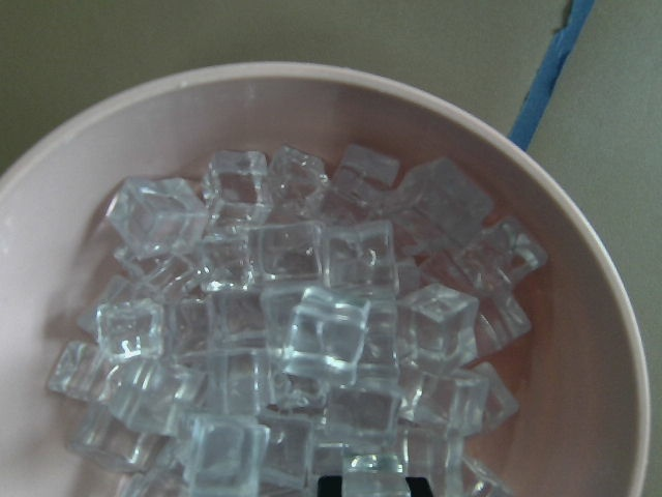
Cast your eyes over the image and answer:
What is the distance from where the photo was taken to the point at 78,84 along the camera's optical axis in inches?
8.46

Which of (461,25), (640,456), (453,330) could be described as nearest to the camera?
(640,456)

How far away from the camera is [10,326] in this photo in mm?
154

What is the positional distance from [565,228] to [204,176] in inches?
4.72

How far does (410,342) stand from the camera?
16.3cm

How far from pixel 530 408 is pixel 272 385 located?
0.312ft

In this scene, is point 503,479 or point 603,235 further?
point 603,235

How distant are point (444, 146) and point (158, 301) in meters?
0.11

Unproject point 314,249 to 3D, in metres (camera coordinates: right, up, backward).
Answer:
(-0.006, -0.001, -0.164)

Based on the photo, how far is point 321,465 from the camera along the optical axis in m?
0.16

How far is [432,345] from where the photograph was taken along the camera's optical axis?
16.3cm

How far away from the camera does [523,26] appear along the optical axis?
210 millimetres

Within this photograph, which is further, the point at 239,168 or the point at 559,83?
the point at 559,83

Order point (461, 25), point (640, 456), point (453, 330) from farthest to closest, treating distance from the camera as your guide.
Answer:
point (461, 25)
point (453, 330)
point (640, 456)

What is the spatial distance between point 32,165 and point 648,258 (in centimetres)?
24.7

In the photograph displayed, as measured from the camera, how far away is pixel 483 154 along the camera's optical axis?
128 mm

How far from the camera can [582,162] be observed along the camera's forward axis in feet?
0.71

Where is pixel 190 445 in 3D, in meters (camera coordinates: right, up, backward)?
(-0.046, -0.064, -0.155)

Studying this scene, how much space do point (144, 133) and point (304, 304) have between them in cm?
6.8

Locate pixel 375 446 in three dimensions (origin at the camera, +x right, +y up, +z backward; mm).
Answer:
(15, -69, -165)

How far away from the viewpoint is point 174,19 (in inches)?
8.31

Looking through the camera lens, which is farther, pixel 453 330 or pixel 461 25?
pixel 461 25

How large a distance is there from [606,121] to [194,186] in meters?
0.18
